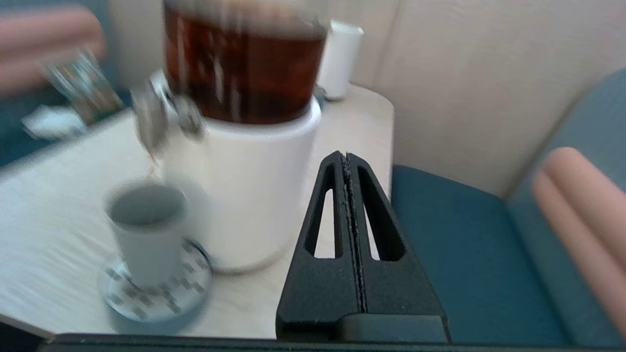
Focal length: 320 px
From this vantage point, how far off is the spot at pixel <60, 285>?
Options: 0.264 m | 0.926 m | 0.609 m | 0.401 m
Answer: 0.401 m
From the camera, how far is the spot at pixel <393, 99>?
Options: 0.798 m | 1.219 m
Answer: 1.219 m
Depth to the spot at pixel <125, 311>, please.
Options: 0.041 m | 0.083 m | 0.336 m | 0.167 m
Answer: 0.336 m
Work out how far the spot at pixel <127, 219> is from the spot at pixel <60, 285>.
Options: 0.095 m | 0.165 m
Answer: 0.165 m
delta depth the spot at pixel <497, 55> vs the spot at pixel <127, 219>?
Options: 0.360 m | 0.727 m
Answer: 0.727 m
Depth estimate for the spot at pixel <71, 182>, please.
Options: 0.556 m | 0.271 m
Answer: 0.556 m
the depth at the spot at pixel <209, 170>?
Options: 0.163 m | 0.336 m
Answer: 0.336 m
